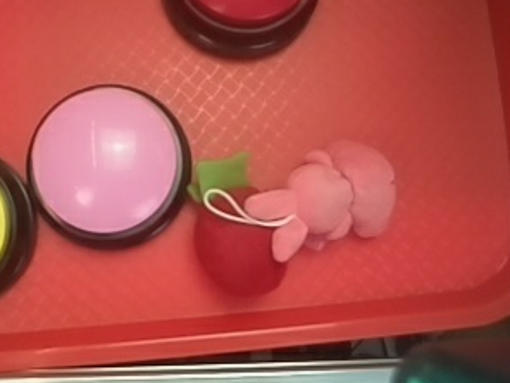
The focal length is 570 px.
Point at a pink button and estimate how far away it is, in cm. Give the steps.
Pixel: (105, 161)
Opposite edges: (28, 165), (190, 165)
Size in pixels = 190 - 28 = 162 px
Real size ~ 8.1 cm
Depth = focal length * real size / size in pixels = 570 * 8.1 / 162 = 28.5 cm
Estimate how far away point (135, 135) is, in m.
0.277
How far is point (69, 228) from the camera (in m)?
0.287
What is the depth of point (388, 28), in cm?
32.0
